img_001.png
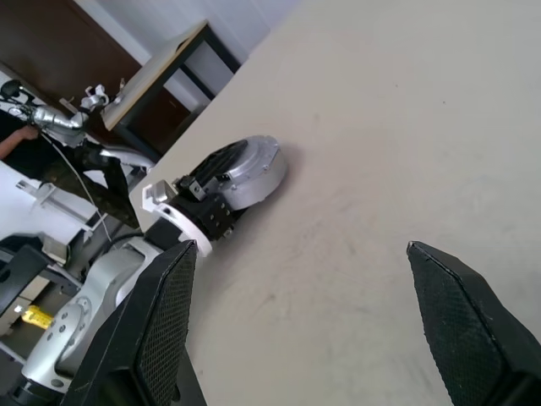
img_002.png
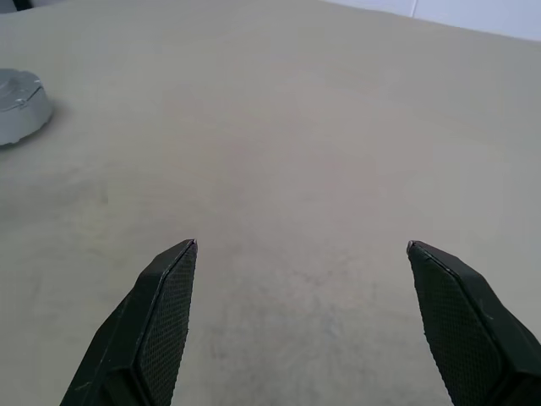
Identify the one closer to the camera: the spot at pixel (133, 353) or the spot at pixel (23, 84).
the spot at pixel (133, 353)
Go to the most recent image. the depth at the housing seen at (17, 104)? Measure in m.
approx. 0.259 meters
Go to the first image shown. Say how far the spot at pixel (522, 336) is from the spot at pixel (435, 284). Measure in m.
approx. 0.024 meters
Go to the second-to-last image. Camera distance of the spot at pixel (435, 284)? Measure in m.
approx. 0.088 meters
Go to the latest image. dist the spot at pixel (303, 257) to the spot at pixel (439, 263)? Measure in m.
approx. 0.094 meters
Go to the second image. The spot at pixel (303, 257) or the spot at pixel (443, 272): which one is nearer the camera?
the spot at pixel (443, 272)
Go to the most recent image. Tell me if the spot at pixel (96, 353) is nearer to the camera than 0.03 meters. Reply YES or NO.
NO
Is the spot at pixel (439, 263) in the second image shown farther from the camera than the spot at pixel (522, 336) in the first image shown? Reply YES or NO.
YES
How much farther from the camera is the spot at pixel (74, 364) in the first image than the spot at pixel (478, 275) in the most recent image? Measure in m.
0.165 meters
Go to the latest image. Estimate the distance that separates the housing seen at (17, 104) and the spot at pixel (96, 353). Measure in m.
approx. 0.275 meters
